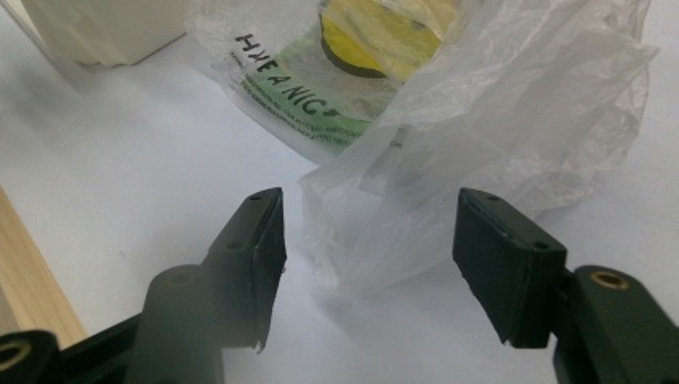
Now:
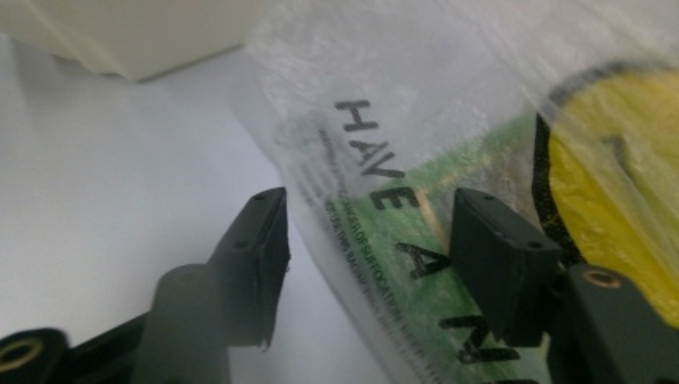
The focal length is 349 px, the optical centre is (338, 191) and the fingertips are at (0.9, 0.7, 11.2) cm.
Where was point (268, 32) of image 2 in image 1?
[193, 12]
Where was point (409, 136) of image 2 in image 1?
[271, 42]
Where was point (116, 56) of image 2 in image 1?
[120, 49]
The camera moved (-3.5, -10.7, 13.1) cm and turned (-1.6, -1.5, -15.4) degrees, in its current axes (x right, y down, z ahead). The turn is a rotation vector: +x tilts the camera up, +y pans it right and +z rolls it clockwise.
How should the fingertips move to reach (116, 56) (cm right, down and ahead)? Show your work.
Match in image 1: (120, 49)
Lens distortion: small
With the camera's turn undone = (120, 49) rotated by (1.6, 1.5, 15.4) degrees = (176, -12)
Shift in y = -12 - 56 = -68 px
Pixels from centre = -12 - 191 = -203 px
Depth = (focal length × move down - pixels from centre × move ahead) / shift = (349 × (-10.7) - (-203) × 13.1) / (-68) = (-3734.3 - (-2659.3)) / (-68) = -1075 / (-68) = 15.8 cm
Right of the camera = (x - centre x) × depth / focal length = (116 - 338) × 15.8 / 349 = -10.1 cm
Down from the camera = (y - centre y) × depth / focal length = (56 - 191) × 15.8 / 349 = -6.1 cm
Offset = (right, down, depth) - fingertips = (-10.1, -6.1, 15.8) - (0.9, 0.7, 11.2) = (-11.0, -6.8, 4.6) cm
Would the fingertips close on that exact spot? no
